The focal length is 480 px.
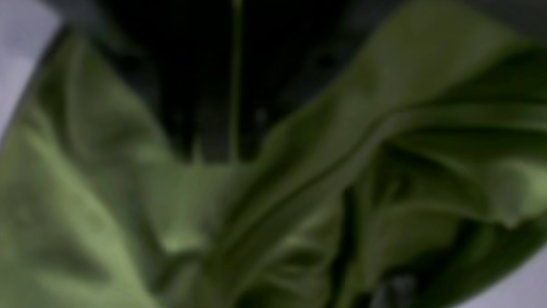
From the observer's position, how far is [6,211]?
0.177 meters

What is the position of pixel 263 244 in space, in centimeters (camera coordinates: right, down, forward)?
(-0.4, 3.4, 18.7)

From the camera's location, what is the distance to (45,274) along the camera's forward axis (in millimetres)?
182

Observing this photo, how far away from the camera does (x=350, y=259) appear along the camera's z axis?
0.672ft

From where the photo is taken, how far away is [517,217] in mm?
202

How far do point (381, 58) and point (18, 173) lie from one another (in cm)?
14.8

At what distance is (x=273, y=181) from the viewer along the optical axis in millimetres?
186

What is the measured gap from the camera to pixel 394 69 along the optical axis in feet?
0.635

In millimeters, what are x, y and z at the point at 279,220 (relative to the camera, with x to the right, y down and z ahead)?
(3, 26, 187)

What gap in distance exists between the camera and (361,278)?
208 mm

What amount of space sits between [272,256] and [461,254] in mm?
80

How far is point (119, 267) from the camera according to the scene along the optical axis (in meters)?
0.181

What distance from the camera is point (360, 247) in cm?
20.2

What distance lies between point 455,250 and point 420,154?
4.6cm

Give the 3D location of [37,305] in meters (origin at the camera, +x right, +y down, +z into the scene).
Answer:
(-0.088, 0.056, 0.185)
